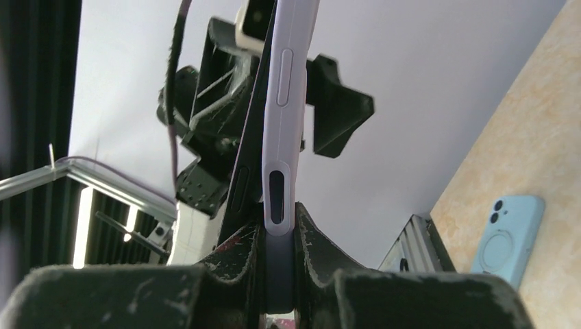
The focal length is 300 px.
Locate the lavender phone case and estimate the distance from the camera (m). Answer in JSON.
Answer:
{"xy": [286, 82], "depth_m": 0.097}

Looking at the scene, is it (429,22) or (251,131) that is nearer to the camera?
(251,131)

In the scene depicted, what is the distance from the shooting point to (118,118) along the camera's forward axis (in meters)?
0.78

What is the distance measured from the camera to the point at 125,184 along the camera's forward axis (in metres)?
0.83

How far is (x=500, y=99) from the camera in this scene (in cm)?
57.0

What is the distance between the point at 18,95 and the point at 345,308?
2.37m

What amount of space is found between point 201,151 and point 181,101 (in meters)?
0.06

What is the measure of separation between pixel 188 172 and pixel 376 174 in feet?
1.49

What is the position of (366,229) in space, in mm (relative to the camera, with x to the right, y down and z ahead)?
(187, 156, 728)

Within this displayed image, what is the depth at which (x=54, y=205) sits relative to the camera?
2.46 meters

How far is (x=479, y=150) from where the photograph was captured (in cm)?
52.7

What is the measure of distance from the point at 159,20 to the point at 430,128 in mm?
644

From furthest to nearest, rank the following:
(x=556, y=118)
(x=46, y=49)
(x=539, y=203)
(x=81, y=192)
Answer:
1. (x=81, y=192)
2. (x=46, y=49)
3. (x=556, y=118)
4. (x=539, y=203)

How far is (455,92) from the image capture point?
0.59 metres

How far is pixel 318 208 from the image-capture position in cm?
73.6

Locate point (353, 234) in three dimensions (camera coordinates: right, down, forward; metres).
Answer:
(0.157, 0.168, 0.739)

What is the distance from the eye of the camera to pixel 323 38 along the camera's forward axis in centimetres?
60.7

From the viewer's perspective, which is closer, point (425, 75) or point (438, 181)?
point (425, 75)
